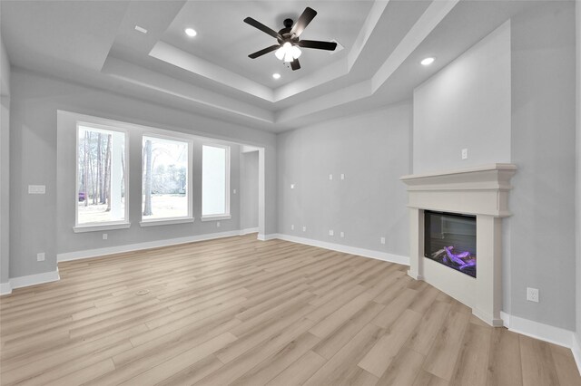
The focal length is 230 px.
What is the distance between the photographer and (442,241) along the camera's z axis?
3230 millimetres

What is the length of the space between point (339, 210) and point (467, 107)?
3.07m

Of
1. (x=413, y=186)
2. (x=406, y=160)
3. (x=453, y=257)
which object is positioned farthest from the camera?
(x=406, y=160)

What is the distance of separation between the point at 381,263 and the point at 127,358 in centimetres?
386

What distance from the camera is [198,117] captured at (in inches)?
199

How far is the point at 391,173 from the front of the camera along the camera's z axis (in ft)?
14.7

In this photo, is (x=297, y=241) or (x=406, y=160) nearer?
(x=406, y=160)

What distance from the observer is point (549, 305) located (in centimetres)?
204

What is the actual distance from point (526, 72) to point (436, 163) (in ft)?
4.29

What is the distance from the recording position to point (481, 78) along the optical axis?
2.55 meters

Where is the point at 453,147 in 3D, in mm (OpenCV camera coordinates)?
(2055, -578, 2959)

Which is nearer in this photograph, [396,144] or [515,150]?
[515,150]

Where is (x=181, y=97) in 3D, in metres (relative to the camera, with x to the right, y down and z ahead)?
(-1.95, -1.71, 4.18)

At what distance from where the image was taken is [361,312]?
98.2 inches

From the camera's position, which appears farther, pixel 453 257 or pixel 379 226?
pixel 379 226

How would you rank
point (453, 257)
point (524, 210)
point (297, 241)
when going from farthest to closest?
point (297, 241) → point (453, 257) → point (524, 210)

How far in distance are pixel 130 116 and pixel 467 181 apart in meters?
5.19

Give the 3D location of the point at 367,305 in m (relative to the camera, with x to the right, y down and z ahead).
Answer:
(0.86, 1.27, 2.64)

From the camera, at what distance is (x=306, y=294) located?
115 inches

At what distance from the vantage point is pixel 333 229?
5.40 m

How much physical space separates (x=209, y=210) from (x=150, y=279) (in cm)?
346

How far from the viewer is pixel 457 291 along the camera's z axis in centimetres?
279

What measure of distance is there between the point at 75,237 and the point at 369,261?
5.67 meters
